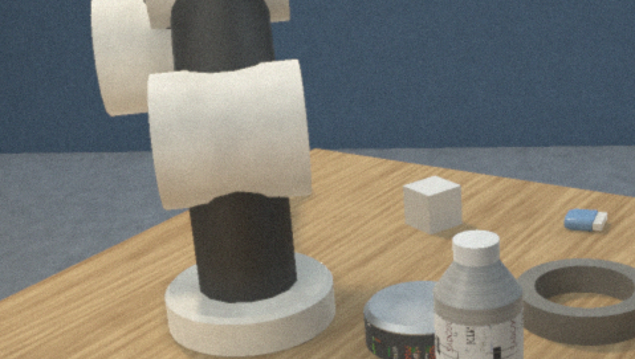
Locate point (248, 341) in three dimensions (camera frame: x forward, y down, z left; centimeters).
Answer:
(81.2, 12.3, 5.2)

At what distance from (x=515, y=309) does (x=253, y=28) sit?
301 millimetres

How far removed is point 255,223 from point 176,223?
307mm

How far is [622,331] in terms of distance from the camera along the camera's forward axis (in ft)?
2.608

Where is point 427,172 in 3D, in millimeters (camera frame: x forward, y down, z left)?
(1187, -7, -121)

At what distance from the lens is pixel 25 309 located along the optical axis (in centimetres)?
93.7

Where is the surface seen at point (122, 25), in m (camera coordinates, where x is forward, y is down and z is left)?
(0.883, -0.125, 0.159)

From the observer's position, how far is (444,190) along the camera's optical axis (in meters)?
1.019

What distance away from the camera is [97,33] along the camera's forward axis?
880mm

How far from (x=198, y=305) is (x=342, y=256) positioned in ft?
0.640

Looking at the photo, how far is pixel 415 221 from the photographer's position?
3.401 feet

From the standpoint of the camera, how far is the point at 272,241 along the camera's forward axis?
32.51 inches

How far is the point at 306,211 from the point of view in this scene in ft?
3.630

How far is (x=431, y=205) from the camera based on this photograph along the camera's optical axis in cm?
101.3

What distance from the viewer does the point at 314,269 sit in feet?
2.892
